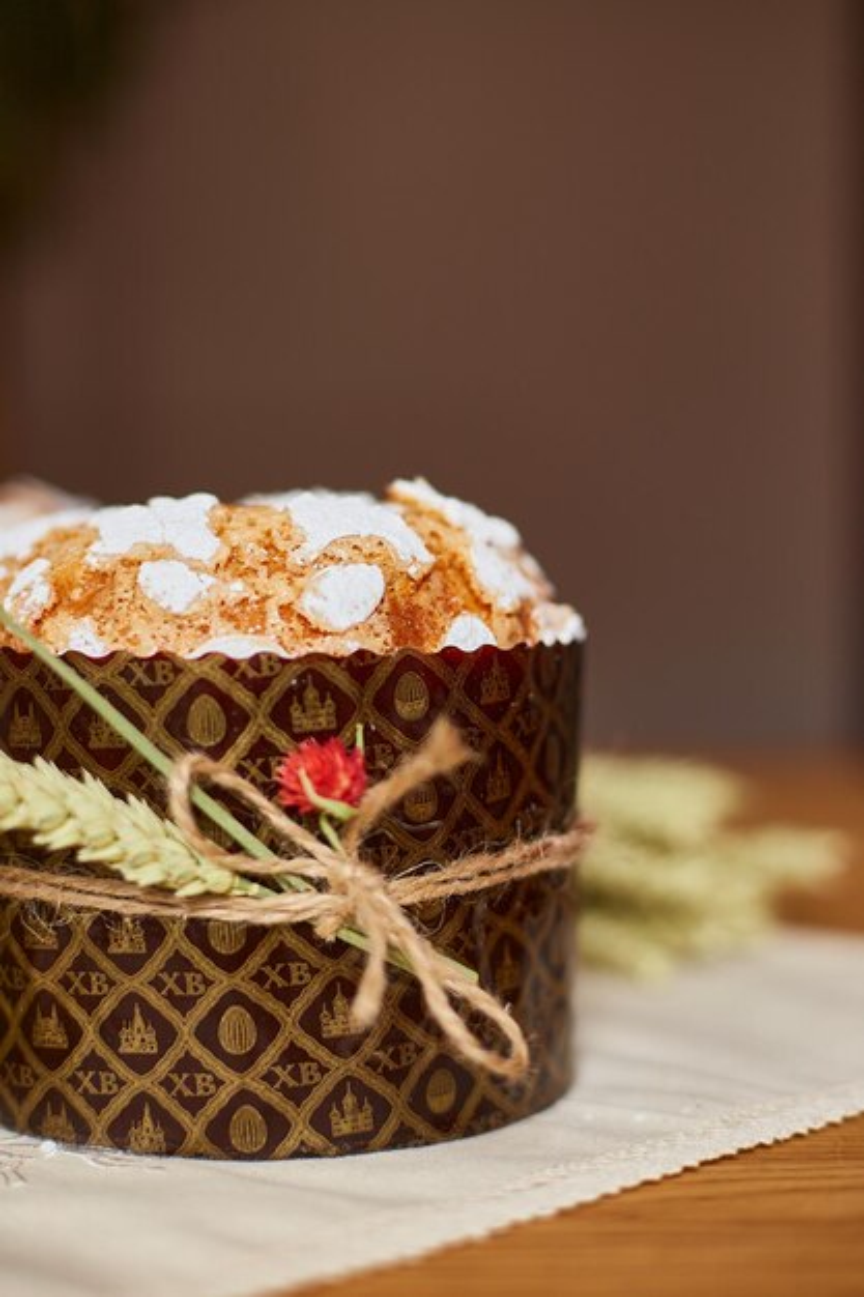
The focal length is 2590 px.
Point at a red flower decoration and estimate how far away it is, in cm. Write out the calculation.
Position in the image: (322, 775)
Opposite edges: (278, 782), (365, 767)
Span in the image = √((365 - 278)² + (782 - 767)²) = 88 px
True span ≈ 1.9 cm
Distance from the camera = focal length · true span / span in the image = 2590 · 1.9 / 88 = 55.9 cm
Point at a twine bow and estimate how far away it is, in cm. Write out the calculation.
Position in the image: (380, 894)
Opposite edges: (177, 765), (525, 1039)
Span in the image = √((525 - 177)² + (1039 - 765)²) = 443 px
True span ≈ 9.4 cm
Distance from the camera = focal length · true span / span in the image = 2590 · 9.4 / 443 = 55.0 cm
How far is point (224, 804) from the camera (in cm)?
56.2
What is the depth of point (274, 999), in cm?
56.6
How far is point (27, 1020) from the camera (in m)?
0.585
